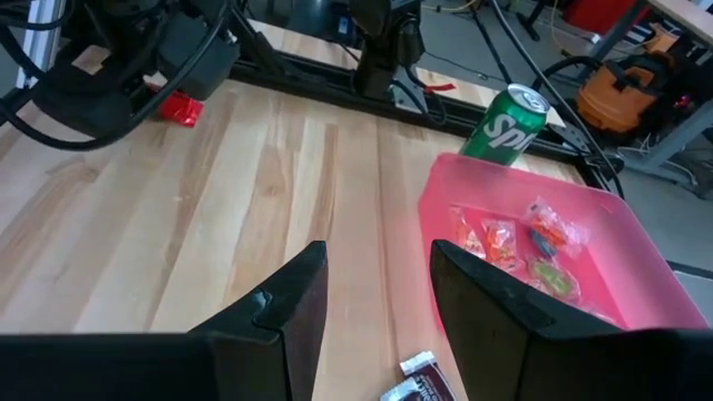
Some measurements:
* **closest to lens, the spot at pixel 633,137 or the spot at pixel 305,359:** the spot at pixel 305,359
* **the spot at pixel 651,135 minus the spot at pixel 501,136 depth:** 218.8 centimeters
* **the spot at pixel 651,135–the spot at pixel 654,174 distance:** 30.5 centimeters
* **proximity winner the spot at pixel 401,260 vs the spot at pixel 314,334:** the spot at pixel 314,334
